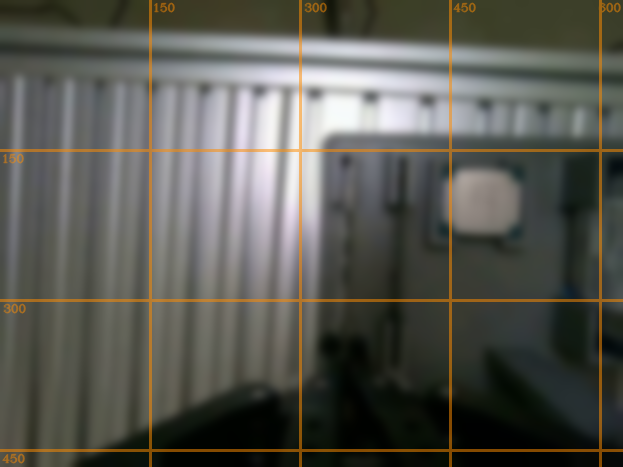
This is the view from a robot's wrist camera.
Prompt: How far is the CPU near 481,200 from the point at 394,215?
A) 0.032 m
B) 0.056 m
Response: B

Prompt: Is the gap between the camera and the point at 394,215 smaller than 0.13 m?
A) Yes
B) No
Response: B

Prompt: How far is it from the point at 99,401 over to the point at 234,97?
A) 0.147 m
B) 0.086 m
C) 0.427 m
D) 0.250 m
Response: D

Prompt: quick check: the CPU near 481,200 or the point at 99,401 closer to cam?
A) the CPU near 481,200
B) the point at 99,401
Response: A

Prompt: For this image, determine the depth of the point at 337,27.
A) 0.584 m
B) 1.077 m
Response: A

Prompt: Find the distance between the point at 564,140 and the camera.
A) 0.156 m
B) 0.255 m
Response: B

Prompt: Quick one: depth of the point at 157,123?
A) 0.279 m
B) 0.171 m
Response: A

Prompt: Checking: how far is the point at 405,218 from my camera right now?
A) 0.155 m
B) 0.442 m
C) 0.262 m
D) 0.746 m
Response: C

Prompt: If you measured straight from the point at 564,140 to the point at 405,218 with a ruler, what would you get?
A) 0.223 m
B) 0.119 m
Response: B

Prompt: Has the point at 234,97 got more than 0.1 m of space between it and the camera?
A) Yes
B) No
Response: A

